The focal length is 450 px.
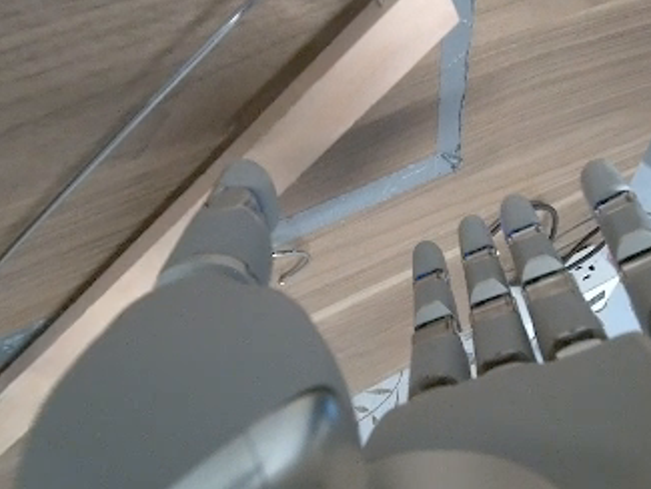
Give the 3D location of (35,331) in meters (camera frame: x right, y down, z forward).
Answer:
(-0.146, 0.042, 0.260)

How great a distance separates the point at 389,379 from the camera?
48.4 centimetres

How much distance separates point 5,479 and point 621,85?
1.637 ft

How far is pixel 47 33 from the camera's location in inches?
6.73

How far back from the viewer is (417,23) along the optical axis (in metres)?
0.181

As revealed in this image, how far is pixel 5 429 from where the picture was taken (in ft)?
0.898

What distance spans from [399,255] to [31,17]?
240 millimetres

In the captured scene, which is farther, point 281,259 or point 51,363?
point 281,259

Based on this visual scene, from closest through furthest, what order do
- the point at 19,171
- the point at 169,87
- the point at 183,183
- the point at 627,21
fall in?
the point at 169,87, the point at 19,171, the point at 183,183, the point at 627,21

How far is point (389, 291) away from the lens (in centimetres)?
36.4

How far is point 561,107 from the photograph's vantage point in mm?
288

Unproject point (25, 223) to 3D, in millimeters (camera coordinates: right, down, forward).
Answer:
(-124, -8, 215)

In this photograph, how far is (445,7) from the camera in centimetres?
18.0

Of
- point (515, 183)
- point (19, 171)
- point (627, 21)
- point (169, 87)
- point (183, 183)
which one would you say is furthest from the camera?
point (515, 183)

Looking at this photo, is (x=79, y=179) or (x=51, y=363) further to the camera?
(x=51, y=363)

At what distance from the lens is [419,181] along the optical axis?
0.942ft

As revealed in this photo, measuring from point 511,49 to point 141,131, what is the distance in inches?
7.62

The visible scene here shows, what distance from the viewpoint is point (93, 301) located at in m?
0.232

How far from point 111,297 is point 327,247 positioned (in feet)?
0.408

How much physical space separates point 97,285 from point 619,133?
1.249 feet

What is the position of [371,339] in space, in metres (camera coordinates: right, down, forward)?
(0.045, 0.082, 0.411)

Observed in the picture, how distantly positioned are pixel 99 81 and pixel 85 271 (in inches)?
3.75

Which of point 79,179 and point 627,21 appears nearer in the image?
point 79,179
